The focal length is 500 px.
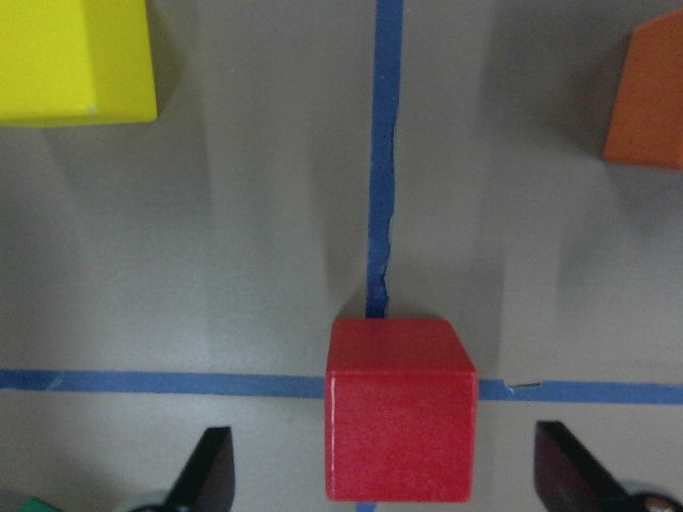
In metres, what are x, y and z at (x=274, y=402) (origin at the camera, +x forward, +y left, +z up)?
(0.213, 0.030, -0.063)

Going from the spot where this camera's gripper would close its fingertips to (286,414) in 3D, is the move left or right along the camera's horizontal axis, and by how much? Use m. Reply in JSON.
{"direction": "left", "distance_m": 0.036}

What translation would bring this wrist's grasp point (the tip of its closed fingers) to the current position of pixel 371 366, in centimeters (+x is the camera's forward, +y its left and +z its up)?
(0.1, 0.3, 2.2)

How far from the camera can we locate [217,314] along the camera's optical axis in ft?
0.672

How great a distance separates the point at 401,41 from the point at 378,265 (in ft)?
0.276

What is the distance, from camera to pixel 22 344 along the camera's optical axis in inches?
8.26

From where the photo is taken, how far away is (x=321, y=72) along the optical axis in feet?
0.600

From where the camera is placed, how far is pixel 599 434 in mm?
213

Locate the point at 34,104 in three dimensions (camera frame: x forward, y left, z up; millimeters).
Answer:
(141, 88, 43)

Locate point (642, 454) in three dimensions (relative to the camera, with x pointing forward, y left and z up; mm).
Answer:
(215, -130, -87)

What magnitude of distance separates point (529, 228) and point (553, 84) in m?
0.054

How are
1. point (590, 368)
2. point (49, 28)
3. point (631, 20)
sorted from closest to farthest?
1. point (49, 28)
2. point (631, 20)
3. point (590, 368)

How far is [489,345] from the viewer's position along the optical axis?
0.205 metres

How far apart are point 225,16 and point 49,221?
10.6cm

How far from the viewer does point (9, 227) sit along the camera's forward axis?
19.9 cm

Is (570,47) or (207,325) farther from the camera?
(207,325)

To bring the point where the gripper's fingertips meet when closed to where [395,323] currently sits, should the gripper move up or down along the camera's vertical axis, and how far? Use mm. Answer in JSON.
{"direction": "up", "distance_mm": 31}

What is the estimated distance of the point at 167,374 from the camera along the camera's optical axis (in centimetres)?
21.1

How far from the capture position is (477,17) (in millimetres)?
177

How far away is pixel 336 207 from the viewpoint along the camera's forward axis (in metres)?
0.194

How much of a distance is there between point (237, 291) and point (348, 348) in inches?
2.19

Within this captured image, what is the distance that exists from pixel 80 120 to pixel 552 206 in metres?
0.170

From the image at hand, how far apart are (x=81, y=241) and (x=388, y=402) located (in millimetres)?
137

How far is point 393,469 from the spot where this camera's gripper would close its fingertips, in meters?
0.013

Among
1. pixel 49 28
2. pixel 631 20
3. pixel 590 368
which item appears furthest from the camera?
pixel 590 368

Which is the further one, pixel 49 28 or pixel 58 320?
pixel 58 320

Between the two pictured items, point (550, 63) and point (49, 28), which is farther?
point (550, 63)
